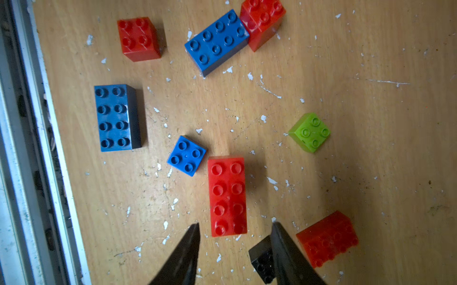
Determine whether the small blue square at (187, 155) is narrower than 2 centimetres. No
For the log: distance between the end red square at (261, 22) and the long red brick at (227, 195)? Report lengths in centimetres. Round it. About 15 centimetres.
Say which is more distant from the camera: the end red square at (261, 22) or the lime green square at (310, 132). I think the lime green square.
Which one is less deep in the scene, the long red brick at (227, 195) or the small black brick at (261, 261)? The long red brick is closer to the camera.
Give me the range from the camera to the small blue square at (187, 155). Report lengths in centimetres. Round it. 17 centimetres or so.
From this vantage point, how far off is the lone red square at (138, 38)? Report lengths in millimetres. I'd estimate 158 millimetres.
